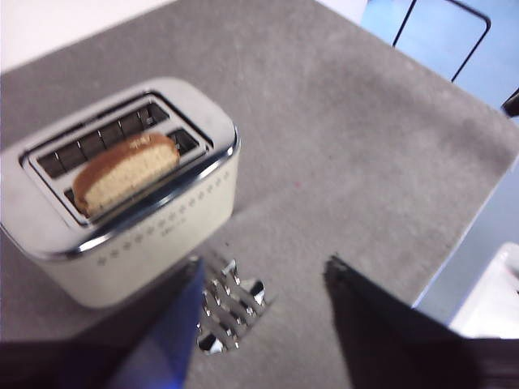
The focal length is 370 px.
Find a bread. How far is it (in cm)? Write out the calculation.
Location: (122, 170)
Edges: (75, 197), (173, 141)
Apparent size = sqrt((173 - 75)^2 + (197 - 141)^2) = 113 px
Real size: about 10.5 cm
Distance from the camera = focal length * real size / apparent size = 370 * 10.5 / 113 = 34.4 cm
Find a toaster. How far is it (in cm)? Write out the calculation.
Location: (101, 257)
Edges: (20, 250), (233, 123)
Apparent size = sqrt((233 - 20)^2 + (250 - 123)^2) = 248 px
Real size: about 24.6 cm
Distance from the camera = focal length * real size / apparent size = 370 * 24.6 / 248 = 36.7 cm
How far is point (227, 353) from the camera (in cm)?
46.7
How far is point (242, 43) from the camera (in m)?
0.801
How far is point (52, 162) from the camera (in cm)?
38.9
